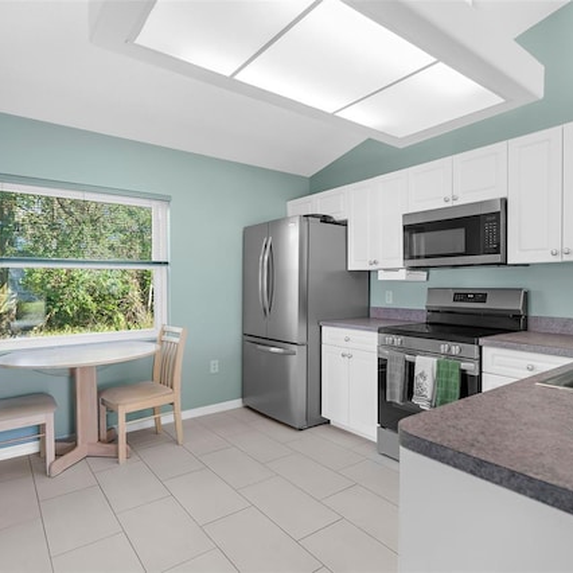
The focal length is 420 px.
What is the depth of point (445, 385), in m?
2.615
